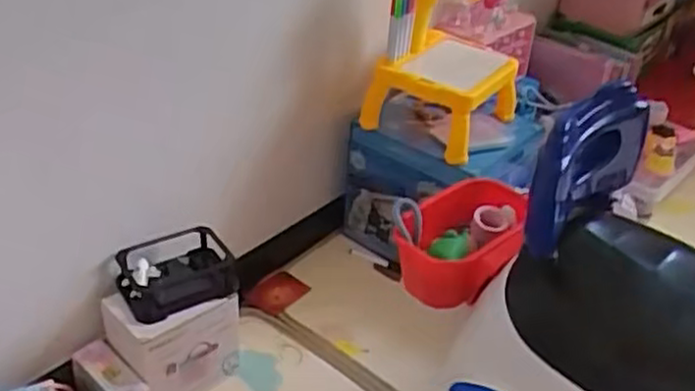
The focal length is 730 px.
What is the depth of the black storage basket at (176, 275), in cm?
94.7
